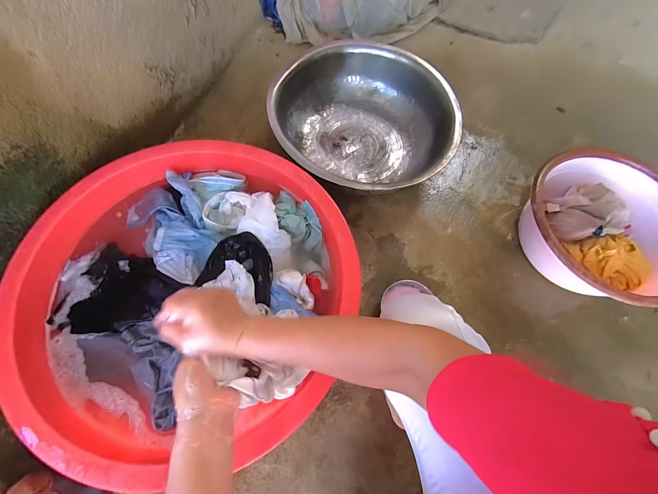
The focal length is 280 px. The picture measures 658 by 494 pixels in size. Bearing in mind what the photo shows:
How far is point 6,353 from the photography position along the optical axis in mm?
489

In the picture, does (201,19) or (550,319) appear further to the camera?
(201,19)

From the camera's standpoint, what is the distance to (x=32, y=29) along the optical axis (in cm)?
50.7

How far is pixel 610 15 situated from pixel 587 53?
0.20 meters

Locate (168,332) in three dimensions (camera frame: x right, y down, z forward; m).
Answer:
(-0.182, 0.097, 0.323)

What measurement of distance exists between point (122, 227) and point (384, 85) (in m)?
0.86

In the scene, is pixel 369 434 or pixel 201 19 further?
pixel 201 19

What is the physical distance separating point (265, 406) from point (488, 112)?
1106 mm

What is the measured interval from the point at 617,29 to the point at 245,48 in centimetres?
140.7

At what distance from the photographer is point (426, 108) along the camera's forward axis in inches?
34.57

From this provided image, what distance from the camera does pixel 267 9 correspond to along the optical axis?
103.9 centimetres

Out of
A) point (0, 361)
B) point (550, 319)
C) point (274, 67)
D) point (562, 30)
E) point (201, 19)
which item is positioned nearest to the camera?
point (0, 361)

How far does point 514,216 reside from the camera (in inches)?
32.75

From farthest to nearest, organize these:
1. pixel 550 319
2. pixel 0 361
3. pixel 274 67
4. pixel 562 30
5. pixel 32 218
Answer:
pixel 562 30 → pixel 274 67 → pixel 550 319 → pixel 32 218 → pixel 0 361

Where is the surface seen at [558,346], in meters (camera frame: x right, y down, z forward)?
(0.584, 0.254, 0.723)

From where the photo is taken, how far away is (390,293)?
2.339 ft

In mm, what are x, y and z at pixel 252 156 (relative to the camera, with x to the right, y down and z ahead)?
(-182, -215, 674)

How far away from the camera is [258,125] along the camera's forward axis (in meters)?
0.90

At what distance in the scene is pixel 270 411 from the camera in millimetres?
520

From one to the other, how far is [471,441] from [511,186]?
873 mm

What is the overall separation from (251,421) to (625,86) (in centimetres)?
154.4

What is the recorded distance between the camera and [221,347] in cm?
32.4

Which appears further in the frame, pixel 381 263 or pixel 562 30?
pixel 562 30
